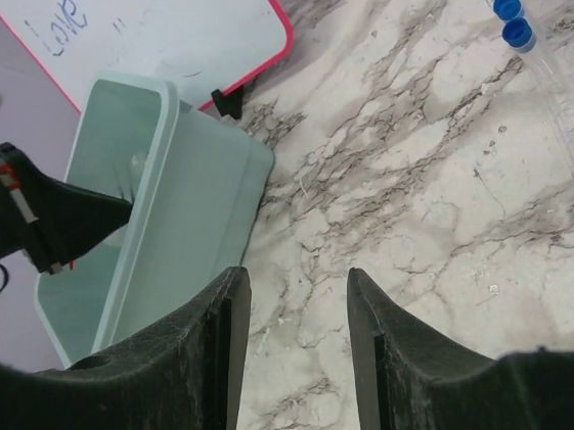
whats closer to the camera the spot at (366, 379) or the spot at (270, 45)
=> The spot at (366, 379).
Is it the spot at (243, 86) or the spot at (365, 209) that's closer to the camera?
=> The spot at (365, 209).
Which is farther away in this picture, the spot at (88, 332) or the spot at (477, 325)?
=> The spot at (88, 332).
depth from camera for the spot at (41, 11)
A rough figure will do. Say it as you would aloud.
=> Sixty centimetres.
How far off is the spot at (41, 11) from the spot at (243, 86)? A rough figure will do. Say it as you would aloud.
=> Thirty centimetres.
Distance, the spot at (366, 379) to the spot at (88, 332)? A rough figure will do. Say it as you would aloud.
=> Forty-seven centimetres.
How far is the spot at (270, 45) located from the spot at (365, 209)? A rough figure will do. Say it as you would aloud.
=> Twenty centimetres.
